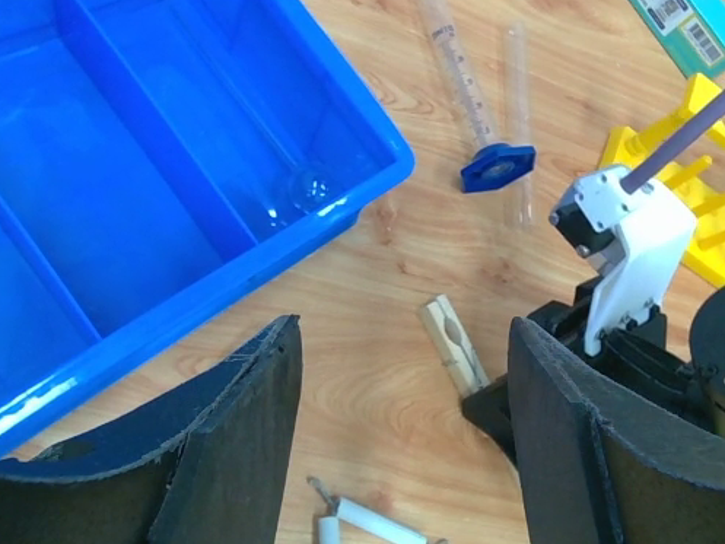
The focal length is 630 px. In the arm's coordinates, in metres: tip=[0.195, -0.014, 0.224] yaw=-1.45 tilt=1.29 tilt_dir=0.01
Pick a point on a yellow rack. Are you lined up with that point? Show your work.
Yellow rack: pixel (718, 261)
Spot straight below the gripper: (253, 423)
Offset right in the picture ≈ 0.351 m
Offset up in the picture ≈ 0.142 m
Picture right, in the arm's axes = (cos(yaw), sin(yaw)) = (cos(-1.45), sin(-1.45)) = (0.121, -0.993)
Picture up, in the arm's axes = (-sin(yaw), cos(yaw)) = (0.993, 0.121)
Move = offset right × picture right + offset up × picture up = 0.351 × (0.121, -0.993) + 0.142 × (0.993, 0.121) = (0.183, -0.331) m
Goal = tip + move = (0.195, -0.014) + (0.183, -0.331) = (0.378, -0.345) m
Length of the move = √(0.183² + (-0.331)²) = 0.378 m
Lined up (within 0.02 m)? 0.378 ≥ 0.02, so no
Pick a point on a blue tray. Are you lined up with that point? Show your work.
Blue tray: pixel (91, 133)
Spot straight below the gripper: (253, 423)
Offset right in the picture ≈ -0.107 m
Offset up in the picture ≈ 0.151 m
Picture right, in the arm's axes = (cos(yaw), sin(yaw)) = (cos(-1.45), sin(-1.45)) = (0.121, -0.993)
Picture up, in the arm's axes = (-sin(yaw), cos(yaw)) = (0.993, 0.121)
Move = offset right × picture right + offset up × picture up = -0.107 × (0.121, -0.993) + 0.151 × (0.993, 0.121) = (0.137, 0.125) m
Goal = tip + move = (0.195, -0.014) + (0.137, 0.125) = (0.332, 0.111) m
Length of the move = √(0.137² + 0.125²) = 0.185 m
Lined up (within 0.02 m)? 0.185 ≥ 0.02, so no
